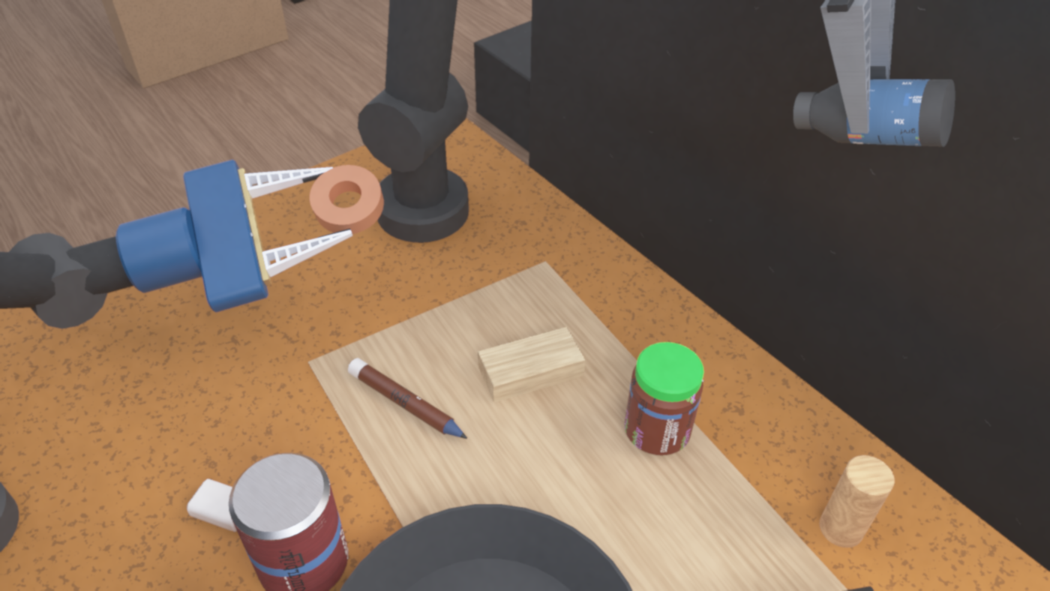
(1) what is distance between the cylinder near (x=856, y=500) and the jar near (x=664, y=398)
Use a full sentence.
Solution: Going straight from the cylinder near (x=856, y=500) to the jar near (x=664, y=398) covers 6.7 in.
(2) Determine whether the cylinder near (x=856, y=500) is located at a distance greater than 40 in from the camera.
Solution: no
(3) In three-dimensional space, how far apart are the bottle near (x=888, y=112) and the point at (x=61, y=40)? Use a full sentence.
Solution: The actual distance between the bottle near (x=888, y=112) and the point at (x=61, y=40) is close to 107.3 in.
